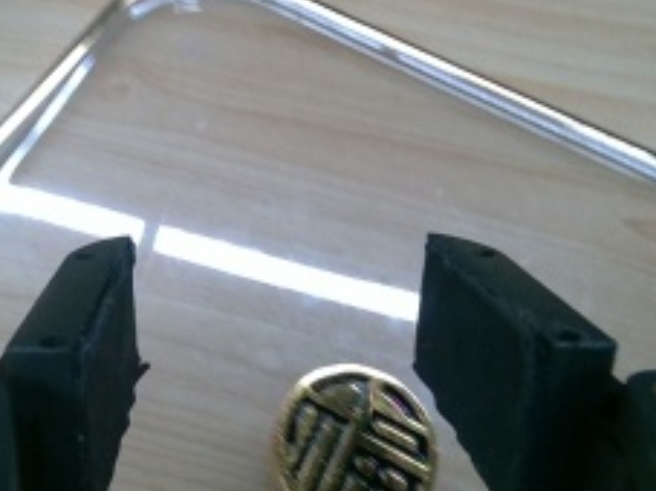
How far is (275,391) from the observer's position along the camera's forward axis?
0.519 feet

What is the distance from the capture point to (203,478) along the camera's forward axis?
146 mm

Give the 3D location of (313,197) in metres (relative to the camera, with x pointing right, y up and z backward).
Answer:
(-0.005, 0.014, -0.184)

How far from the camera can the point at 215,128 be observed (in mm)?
188

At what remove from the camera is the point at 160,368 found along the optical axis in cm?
15.5

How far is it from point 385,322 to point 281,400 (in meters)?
0.035

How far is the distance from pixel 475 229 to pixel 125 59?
12.0 cm

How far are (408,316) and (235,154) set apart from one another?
0.223ft

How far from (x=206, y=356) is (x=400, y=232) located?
6.5cm

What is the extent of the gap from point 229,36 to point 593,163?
0.395 ft

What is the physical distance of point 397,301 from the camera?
6.87 inches

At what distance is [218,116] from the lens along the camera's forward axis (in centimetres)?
19.0

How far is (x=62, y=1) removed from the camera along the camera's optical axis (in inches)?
7.89

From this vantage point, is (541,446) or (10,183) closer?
(541,446)

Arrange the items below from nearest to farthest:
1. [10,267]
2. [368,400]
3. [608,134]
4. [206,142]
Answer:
[368,400]
[10,267]
[206,142]
[608,134]

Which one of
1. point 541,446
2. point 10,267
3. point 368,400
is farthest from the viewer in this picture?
point 10,267

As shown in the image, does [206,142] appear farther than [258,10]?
No

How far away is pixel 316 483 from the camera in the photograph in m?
0.125

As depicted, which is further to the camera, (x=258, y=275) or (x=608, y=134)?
(x=608, y=134)

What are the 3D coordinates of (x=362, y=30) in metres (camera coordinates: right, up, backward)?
(0.011, 0.072, -0.213)

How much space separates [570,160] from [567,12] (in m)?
0.062

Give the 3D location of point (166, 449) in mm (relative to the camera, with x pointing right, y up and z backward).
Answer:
(-39, -49, -148)

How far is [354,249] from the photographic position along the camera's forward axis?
0.179 meters
